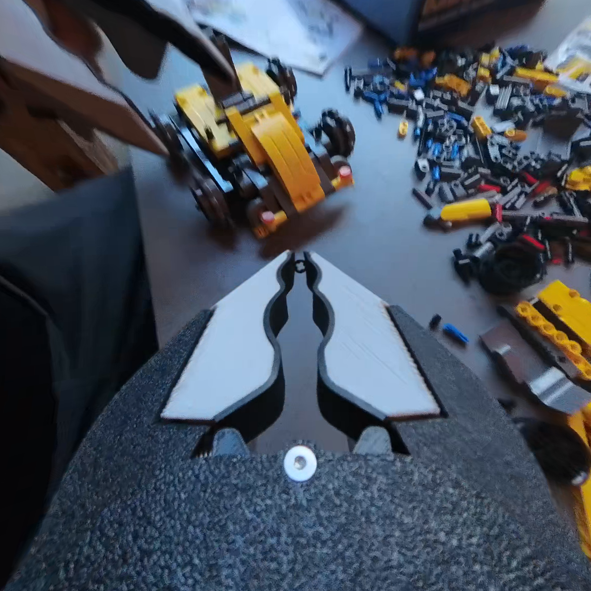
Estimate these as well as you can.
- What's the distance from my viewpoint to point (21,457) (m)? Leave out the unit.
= 0.239
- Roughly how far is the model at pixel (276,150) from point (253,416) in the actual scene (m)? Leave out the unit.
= 0.162
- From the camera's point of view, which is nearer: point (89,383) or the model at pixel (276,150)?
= model at pixel (276,150)
